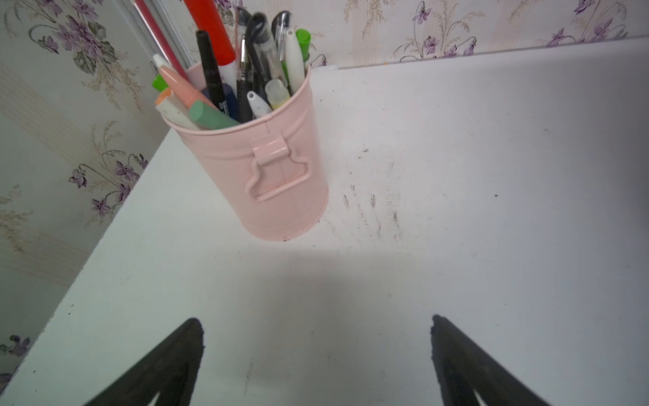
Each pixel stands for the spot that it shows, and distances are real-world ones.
point-to-point distance the spot at pixel (564, 305)–the spot at pixel (514, 365) - 5.5 cm.
depth offset the spot at pixel (544, 132) relative to the spot at pixel (153, 346) - 6.4 cm.
closer: the spot at pixel (514, 365) or the spot at pixel (181, 343) - The spot at pixel (181, 343).
the spot at pixel (153, 346) to the spot at pixel (427, 357) dist - 19.7 cm.
the spot at pixel (427, 357) camera depth - 14.5 cm.
